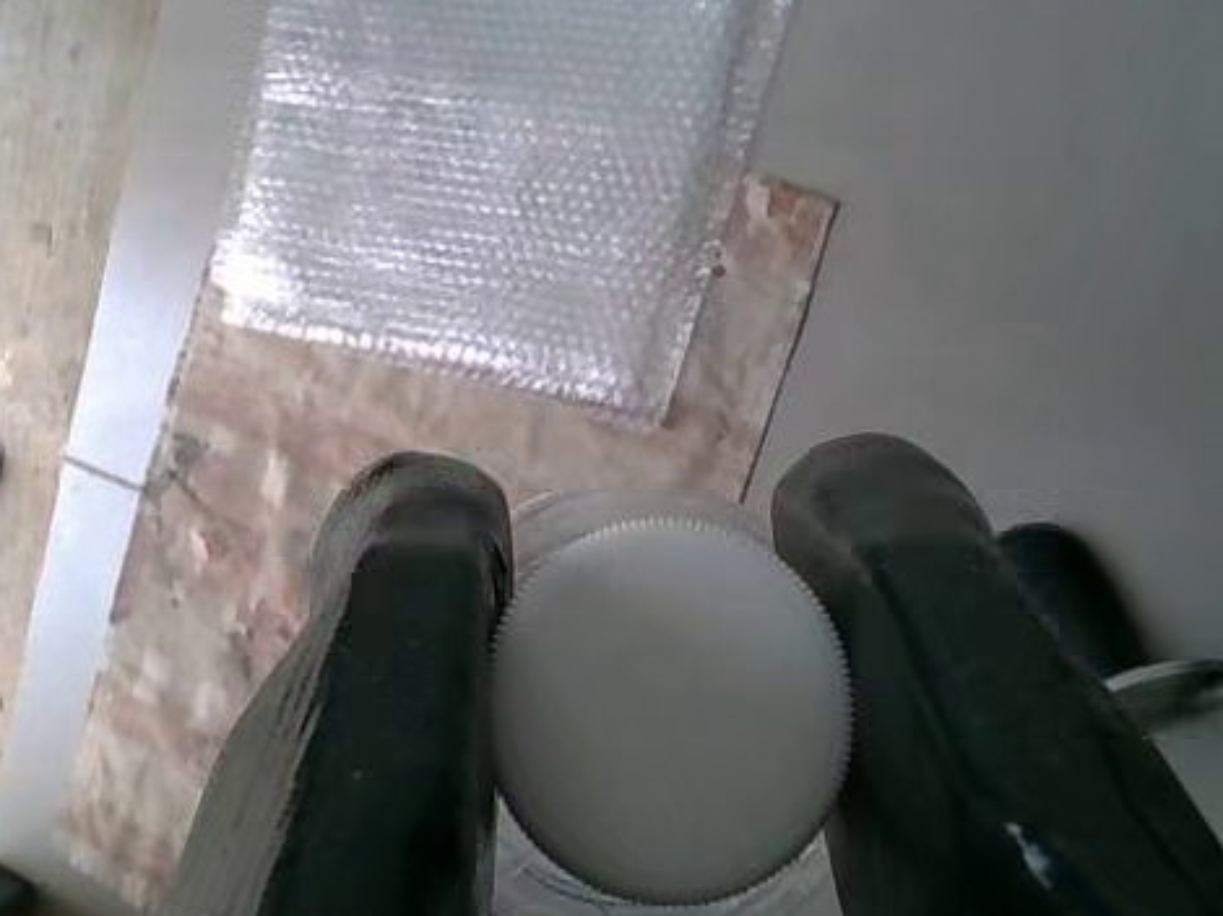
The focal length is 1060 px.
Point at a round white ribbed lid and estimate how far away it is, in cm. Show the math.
Pixel: (672, 680)
Endpoints: (671, 521), (671, 901)
Span in the image = 901 − 521 = 380 px
Actual span ≈ 2.7 cm
Depth = focal length × actual span ÷ span in the image = 1060 × 2.7 ÷ 380 = 7.5 cm
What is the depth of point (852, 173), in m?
0.608
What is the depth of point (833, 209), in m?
0.612
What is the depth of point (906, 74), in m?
0.597
